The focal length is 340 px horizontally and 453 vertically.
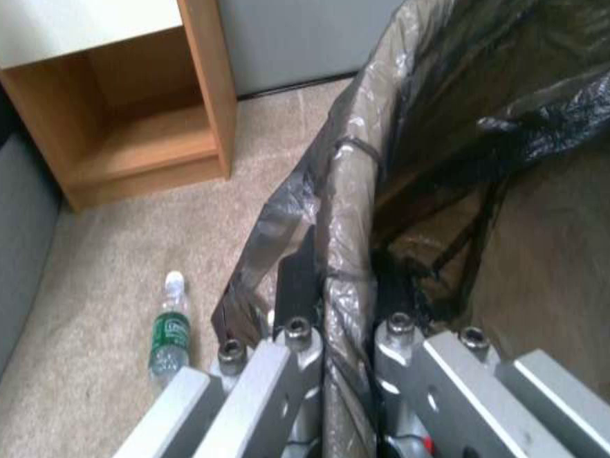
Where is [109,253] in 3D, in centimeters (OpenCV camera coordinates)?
(-41.0, 3.9, 71.3)

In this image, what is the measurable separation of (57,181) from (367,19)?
0.858 metres

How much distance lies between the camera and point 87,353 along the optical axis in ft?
1.863

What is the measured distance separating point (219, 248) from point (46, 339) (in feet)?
1.056

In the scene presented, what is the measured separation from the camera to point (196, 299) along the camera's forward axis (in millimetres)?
611

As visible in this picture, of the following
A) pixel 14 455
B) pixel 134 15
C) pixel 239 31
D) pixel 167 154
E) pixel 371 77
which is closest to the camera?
pixel 371 77

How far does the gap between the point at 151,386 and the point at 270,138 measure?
0.557 meters

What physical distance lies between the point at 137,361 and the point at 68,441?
118 mm

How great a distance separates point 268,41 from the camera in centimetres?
99.4

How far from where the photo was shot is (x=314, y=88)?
106.1cm

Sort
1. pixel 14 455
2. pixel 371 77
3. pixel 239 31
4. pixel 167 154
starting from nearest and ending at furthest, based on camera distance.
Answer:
1. pixel 371 77
2. pixel 14 455
3. pixel 167 154
4. pixel 239 31

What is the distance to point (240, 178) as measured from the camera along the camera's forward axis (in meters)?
0.822

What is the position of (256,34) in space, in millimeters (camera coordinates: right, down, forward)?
(-138, -417, 979)

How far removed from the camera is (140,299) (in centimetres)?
62.8

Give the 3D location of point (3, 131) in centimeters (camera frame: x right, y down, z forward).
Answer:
(-60.0, -14.5, 67.2)

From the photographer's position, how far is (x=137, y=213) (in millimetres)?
786

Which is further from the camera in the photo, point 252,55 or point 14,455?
point 252,55

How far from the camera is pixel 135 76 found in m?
0.988

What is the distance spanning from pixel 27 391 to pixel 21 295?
0.167 metres

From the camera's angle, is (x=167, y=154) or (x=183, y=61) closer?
(x=167, y=154)

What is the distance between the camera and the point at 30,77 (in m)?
0.722

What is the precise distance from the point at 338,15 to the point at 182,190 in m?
0.564

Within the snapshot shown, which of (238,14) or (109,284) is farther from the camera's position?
(238,14)
